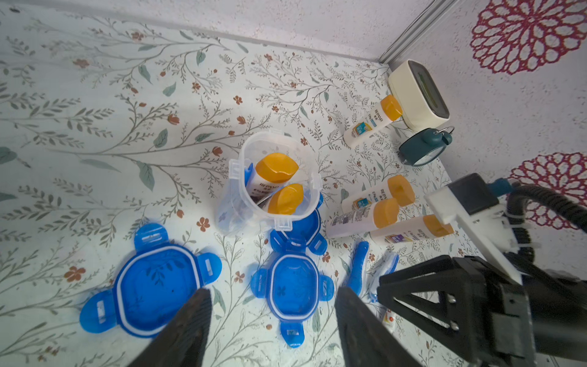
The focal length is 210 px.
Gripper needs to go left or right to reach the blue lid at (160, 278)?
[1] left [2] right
[1]
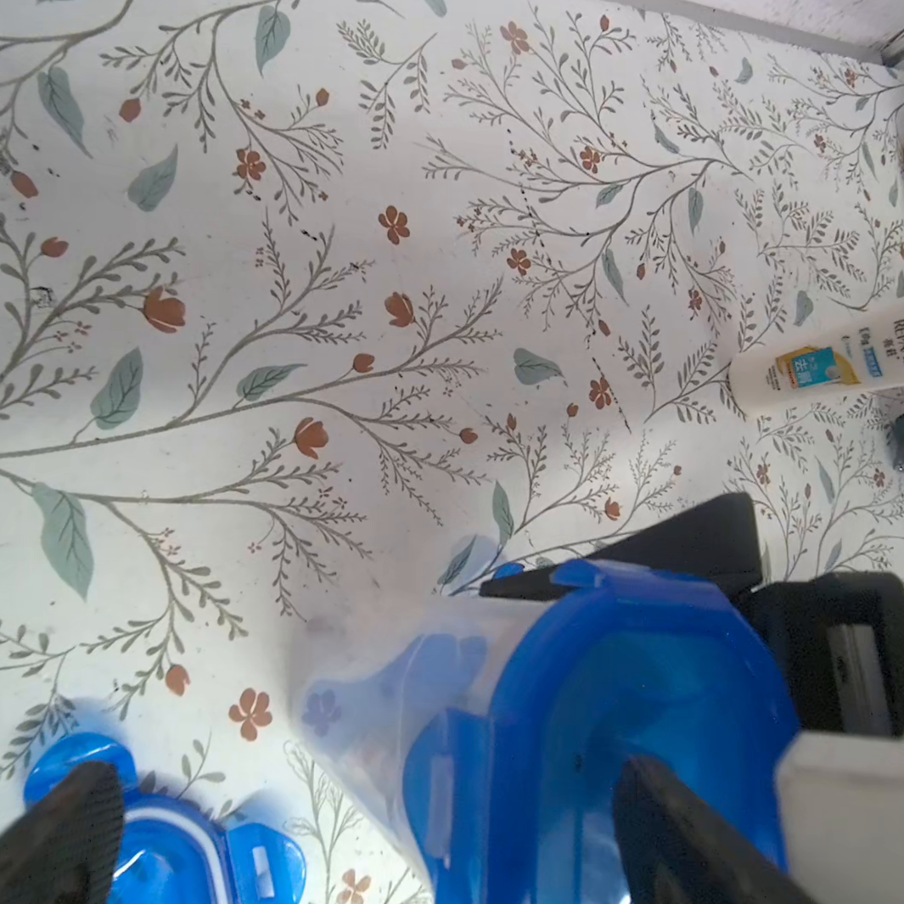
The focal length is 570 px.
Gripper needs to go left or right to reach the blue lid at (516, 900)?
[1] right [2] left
[1]
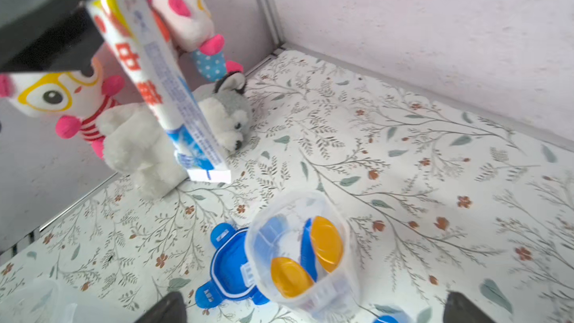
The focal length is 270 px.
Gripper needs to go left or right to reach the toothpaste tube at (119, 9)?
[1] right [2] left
[2]
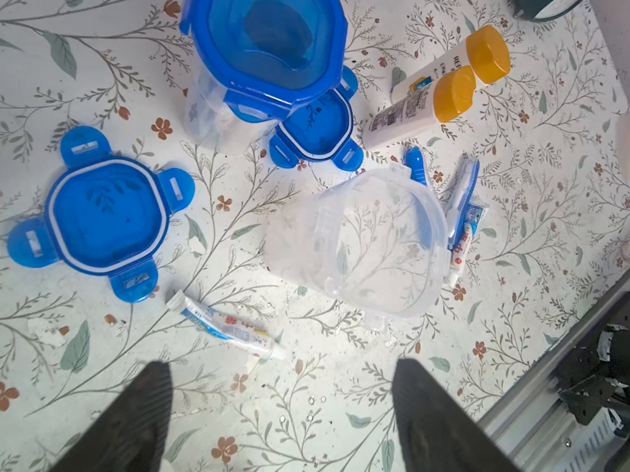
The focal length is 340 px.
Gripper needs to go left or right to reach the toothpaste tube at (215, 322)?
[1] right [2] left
[2]
